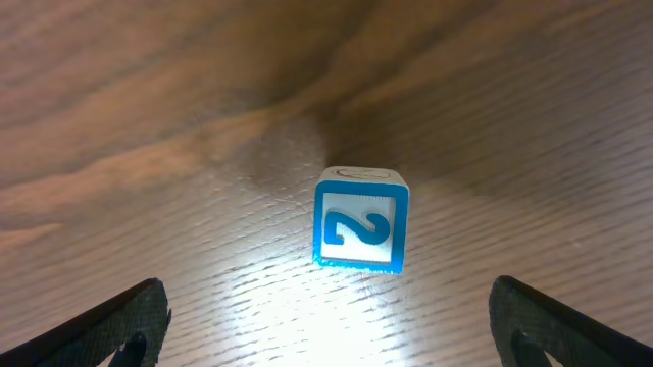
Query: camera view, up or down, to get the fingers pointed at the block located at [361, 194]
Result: up
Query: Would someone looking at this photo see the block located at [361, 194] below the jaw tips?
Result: no
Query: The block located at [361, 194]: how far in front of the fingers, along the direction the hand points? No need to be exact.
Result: 2 centimeters
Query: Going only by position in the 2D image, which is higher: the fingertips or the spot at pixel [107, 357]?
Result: the fingertips
